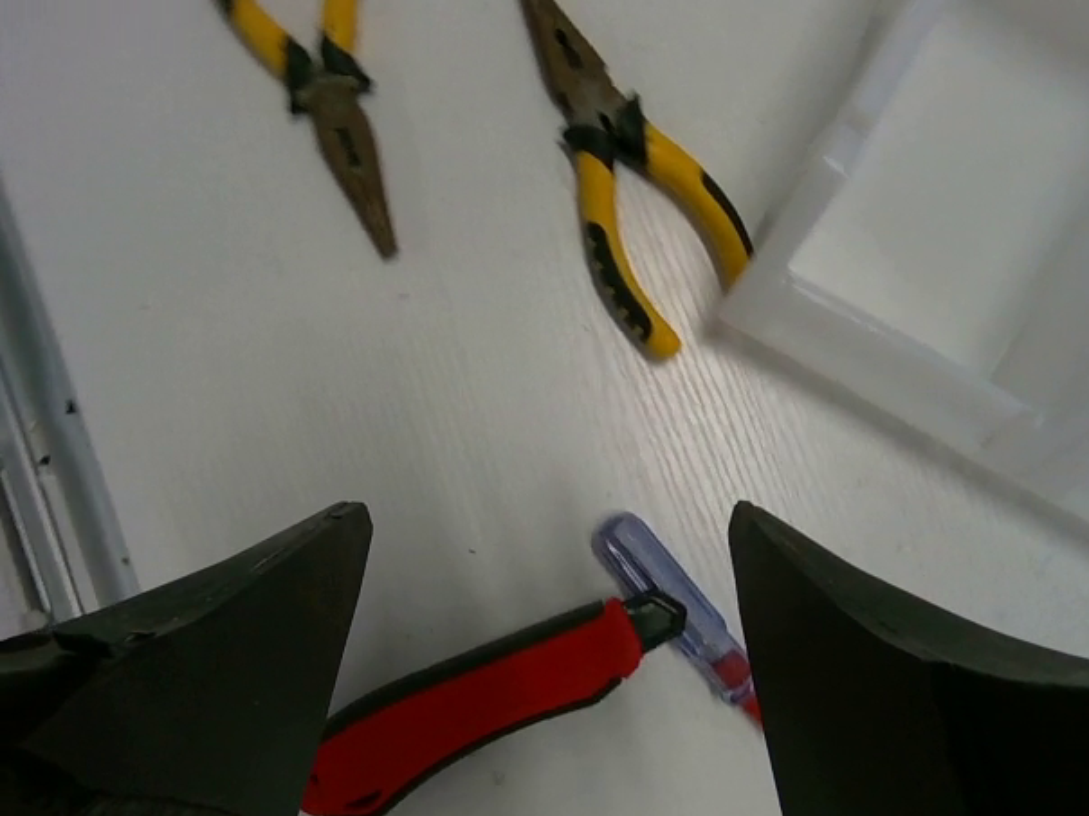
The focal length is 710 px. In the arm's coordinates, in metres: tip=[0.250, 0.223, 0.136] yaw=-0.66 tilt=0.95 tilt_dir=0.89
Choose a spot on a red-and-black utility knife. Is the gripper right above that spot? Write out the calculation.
Red-and-black utility knife: at (406, 730)
Where the gripper would land: (552, 507)
Offset right in the picture ≈ -0.051 m
Offset up in the picture ≈ -0.080 m
Picture right, in the arm's axes = (cos(yaw), sin(yaw)) = (cos(-0.66), sin(-0.66)) = (0.790, -0.613)
Picture up, in the arm's axes = (-sin(yaw), cos(yaw)) = (0.613, 0.790)
Move = offset right × picture right + offset up × picture up = -0.051 × (0.790, -0.613) + (-0.080) × (0.613, 0.790) = (-0.089, -0.032) m
New position = tip + move = (0.250, 0.223) + (-0.089, -0.032) = (0.161, 0.191) m
Distance to move = √((-0.089)² + (-0.032)²) = 0.095 m
Lined up (within 0.02 m)? 0.095 ≥ 0.02, so no
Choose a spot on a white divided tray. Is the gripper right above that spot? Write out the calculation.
White divided tray: at (956, 262)
Where the gripper would land: (552, 507)
Offset right in the picture ≈ 0.160 m
Offset up in the picture ≈ 0.097 m
Picture right, in the arm's axes = (cos(yaw), sin(yaw)) = (cos(-0.66), sin(-0.66)) = (0.790, -0.613)
Picture up, in the arm's axes = (-sin(yaw), cos(yaw)) = (0.613, 0.790)
Move = offset right × picture right + offset up × picture up = 0.160 × (0.790, -0.613) + 0.097 × (0.613, 0.790) = (0.186, -0.021) m
New position = tip + move = (0.250, 0.223) + (0.186, -0.021) = (0.436, 0.202) m
Distance to move = √(0.186² + (-0.021)²) = 0.187 m
Lined up (within 0.02 m)? 0.187 ≥ 0.02, so no
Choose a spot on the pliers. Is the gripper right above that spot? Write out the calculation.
Pliers: at (610, 130)
Where the gripper would land: (552, 507)
Offset right in the picture ≈ 0.021 m
Offset up in the picture ≈ 0.144 m
Picture right, in the arm's axes = (cos(yaw), sin(yaw)) = (cos(-0.66), sin(-0.66)) = (0.790, -0.613)
Picture up, in the arm's axes = (-sin(yaw), cos(yaw)) = (0.613, 0.790)
Move = offset right × picture right + offset up × picture up = 0.021 × (0.790, -0.613) + 0.144 × (0.613, 0.790) = (0.105, 0.101) m
New position = tip + move = (0.250, 0.223) + (0.105, 0.101) = (0.355, 0.324) m
Distance to move = √(0.105² + 0.101²) = 0.146 m
Lined up (within 0.02 m)? 0.146 ≥ 0.02, so no
